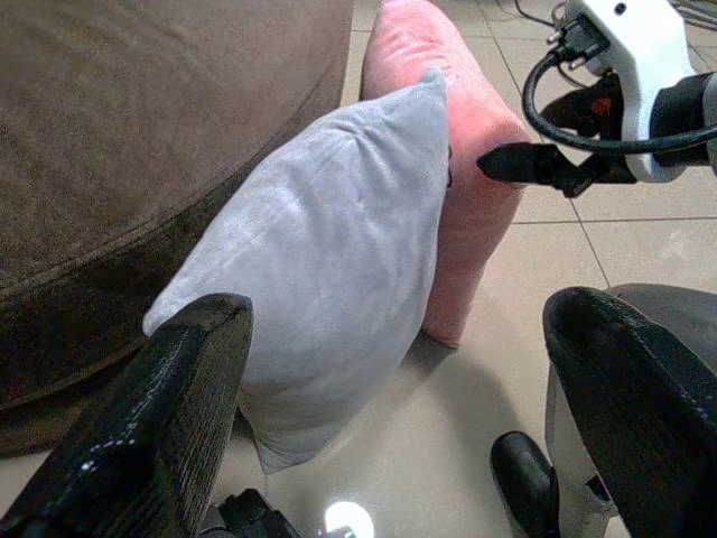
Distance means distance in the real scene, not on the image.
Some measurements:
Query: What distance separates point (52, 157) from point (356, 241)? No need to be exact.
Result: Roughly 7 in.
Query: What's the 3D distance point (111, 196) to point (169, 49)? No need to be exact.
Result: Roughly 5 in.
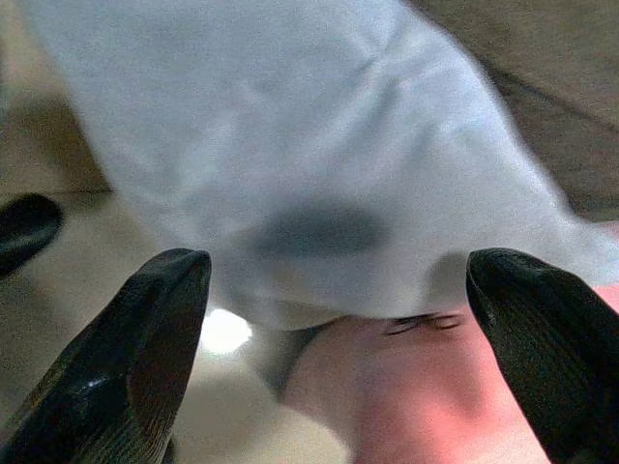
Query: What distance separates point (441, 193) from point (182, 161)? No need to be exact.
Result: Roughly 4 in.
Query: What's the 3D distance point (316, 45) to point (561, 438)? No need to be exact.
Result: Roughly 5 in.
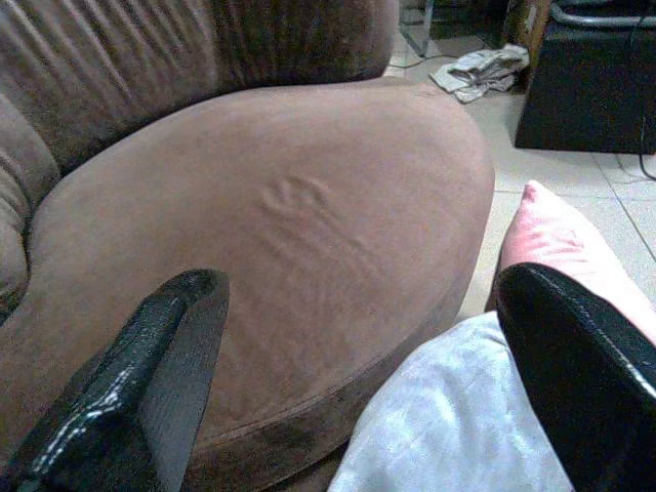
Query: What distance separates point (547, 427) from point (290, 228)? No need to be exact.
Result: Roughly 13 in.
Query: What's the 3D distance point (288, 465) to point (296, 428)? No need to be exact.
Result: Roughly 3 in.
